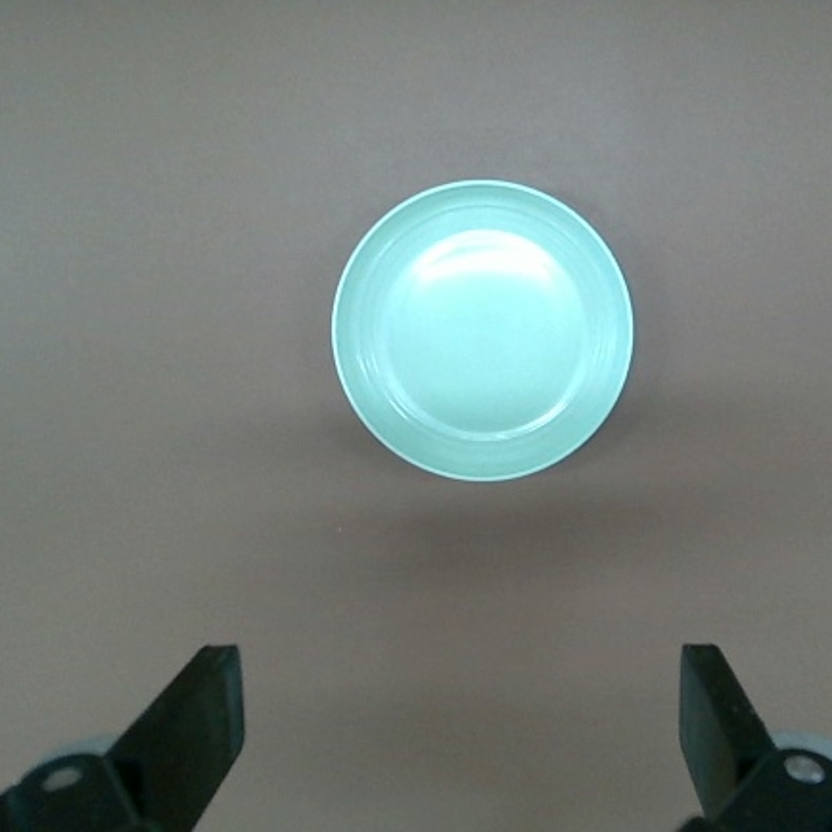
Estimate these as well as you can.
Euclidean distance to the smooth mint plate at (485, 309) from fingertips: 357mm
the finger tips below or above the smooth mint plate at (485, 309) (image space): below
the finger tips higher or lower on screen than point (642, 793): higher
